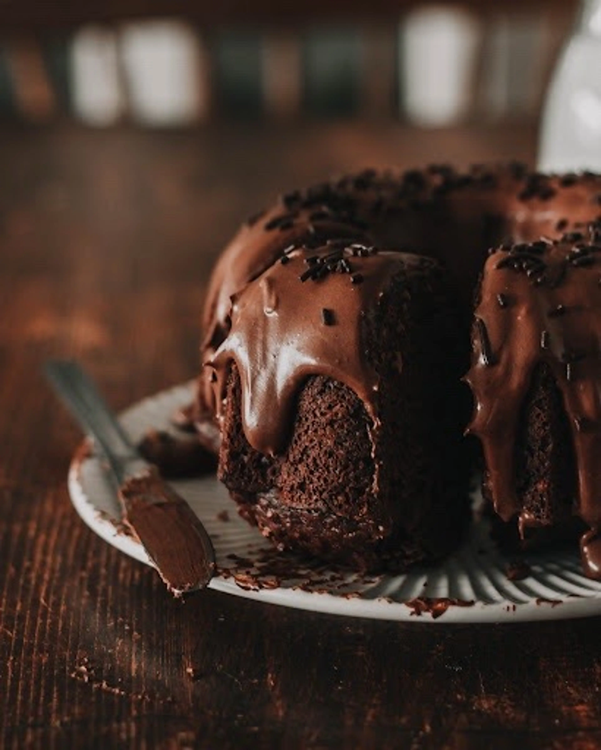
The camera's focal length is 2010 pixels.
* **the slice of chocolate cake at [347, 406] width (real):** 0.07 m.
* **dist the metal knife at [139, 488] to the slice of chocolate cake at [347, 406]:** 0.08 m.
